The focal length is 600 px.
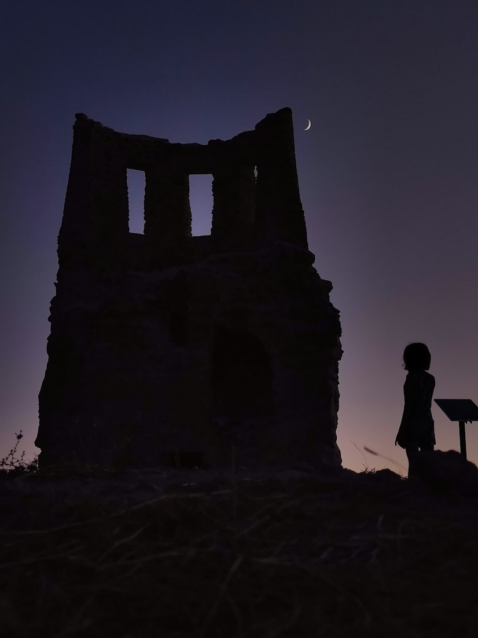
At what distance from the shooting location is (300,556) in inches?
83.3

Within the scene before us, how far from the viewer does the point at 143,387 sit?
1057 centimetres

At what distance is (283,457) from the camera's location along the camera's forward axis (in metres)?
10.5

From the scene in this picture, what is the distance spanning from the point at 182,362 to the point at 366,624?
9283 mm

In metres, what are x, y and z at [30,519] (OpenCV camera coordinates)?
(-0.86, 0.83, 2.44)

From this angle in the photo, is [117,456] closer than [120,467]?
No

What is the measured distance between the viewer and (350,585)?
73.0 inches

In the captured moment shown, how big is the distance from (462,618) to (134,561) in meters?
1.02

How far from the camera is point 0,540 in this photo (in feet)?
7.17

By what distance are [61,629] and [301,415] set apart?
9.46m

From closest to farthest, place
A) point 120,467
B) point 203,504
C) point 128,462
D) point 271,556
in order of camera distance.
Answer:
point 271,556 < point 203,504 < point 120,467 < point 128,462

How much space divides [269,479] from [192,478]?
1.57 feet

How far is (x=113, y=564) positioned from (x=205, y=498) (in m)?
0.88

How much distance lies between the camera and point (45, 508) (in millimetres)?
2639

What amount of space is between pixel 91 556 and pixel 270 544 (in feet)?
2.16

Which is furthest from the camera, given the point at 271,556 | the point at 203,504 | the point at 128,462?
the point at 128,462

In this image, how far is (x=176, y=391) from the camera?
10.6m

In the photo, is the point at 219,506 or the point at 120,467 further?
the point at 120,467

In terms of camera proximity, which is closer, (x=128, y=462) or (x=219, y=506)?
(x=219, y=506)

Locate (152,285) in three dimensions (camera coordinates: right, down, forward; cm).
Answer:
(-164, -64, 1131)

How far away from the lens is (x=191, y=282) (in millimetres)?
11136

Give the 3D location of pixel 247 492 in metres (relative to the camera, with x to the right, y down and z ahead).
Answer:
(0.04, 0.90, 3.07)

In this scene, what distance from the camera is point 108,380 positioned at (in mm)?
10651
